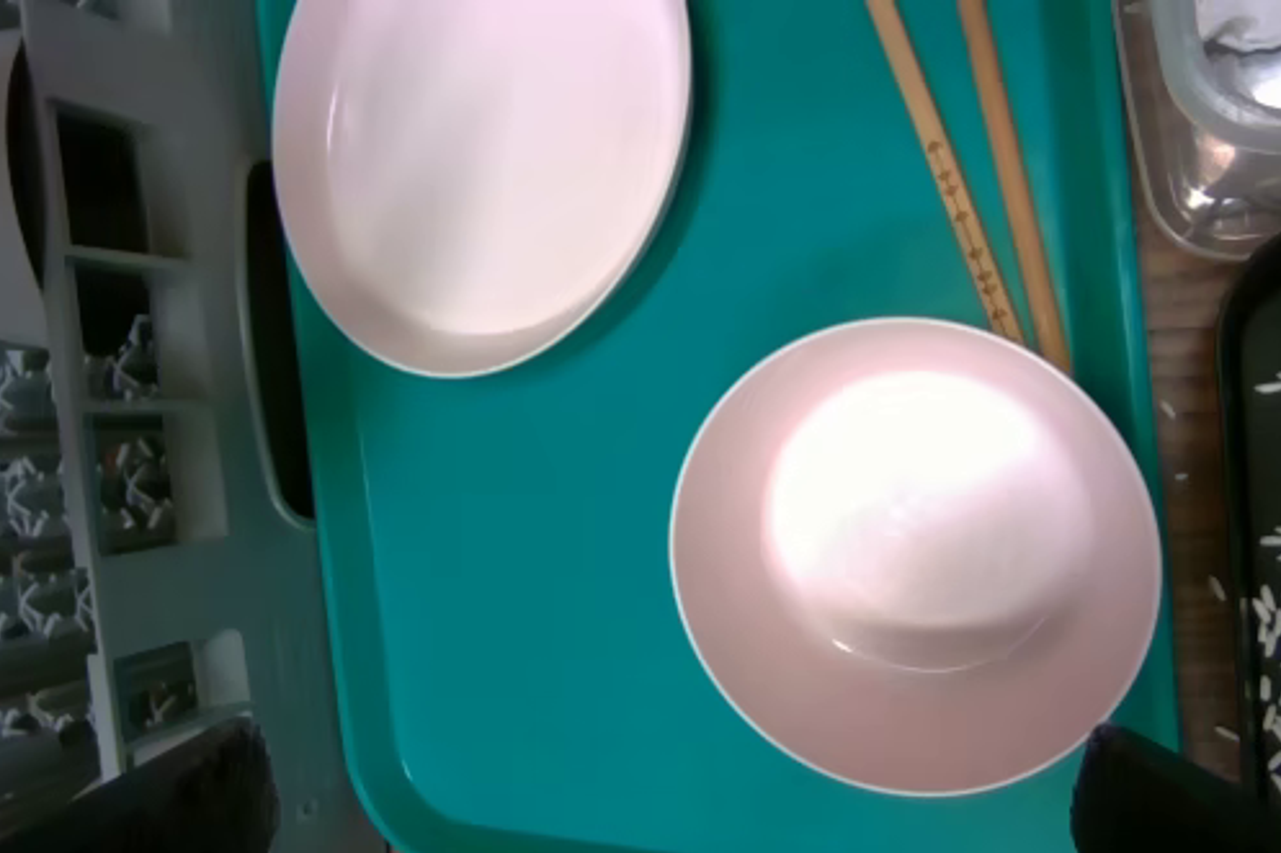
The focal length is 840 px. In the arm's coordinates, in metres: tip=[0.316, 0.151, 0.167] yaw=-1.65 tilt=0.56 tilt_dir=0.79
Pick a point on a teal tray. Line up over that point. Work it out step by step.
Teal tray: at (565, 774)
Spot straight below the gripper: (918, 539)
Gap right in the image ≈ -0.128 m
Gap up in the image ≈ -0.101 m
Image right, in the arm's axes = (cos(yaw), sin(yaw)) = (cos(-1.65), sin(-1.65)) = (-0.079, -0.997)
Image up, in the arm's axes = (-sin(yaw), cos(yaw)) = (0.997, -0.079)
Move = gap right · image right + gap up · image up = -0.128 · (-0.079, -0.997) + (-0.101) · (0.997, -0.079) = (-0.091, 0.136) m
Goal = tip + move = (0.316, 0.151) + (-0.091, 0.136) = (0.225, 0.287) m
Length of the move = √((-0.091)² + 0.136²) = 0.164 m
Already lined up (within 0.02 m)? 0.164 ≥ 0.02, so no
